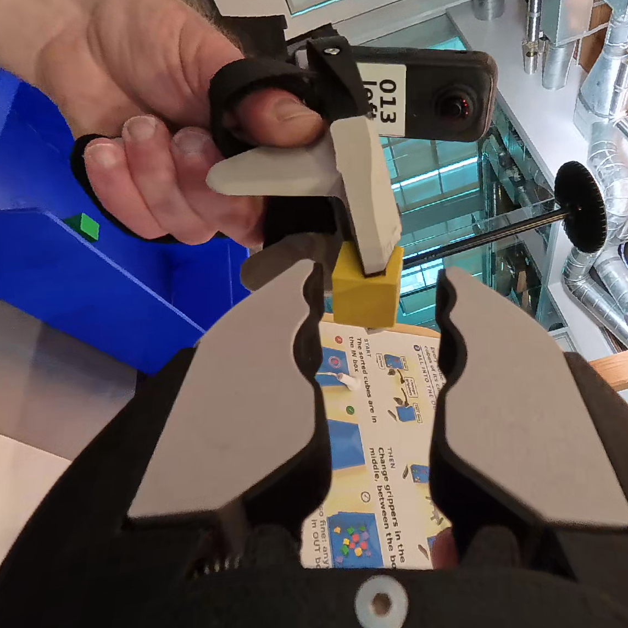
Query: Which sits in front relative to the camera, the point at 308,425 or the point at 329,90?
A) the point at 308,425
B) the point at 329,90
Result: A
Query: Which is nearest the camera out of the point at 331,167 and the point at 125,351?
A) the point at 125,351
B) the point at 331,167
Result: B
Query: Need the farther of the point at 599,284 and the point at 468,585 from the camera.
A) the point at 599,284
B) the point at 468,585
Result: A
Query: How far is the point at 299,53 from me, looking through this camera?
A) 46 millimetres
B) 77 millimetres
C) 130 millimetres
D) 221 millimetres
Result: D
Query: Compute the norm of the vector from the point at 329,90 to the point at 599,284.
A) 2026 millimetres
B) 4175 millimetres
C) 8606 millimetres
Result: B
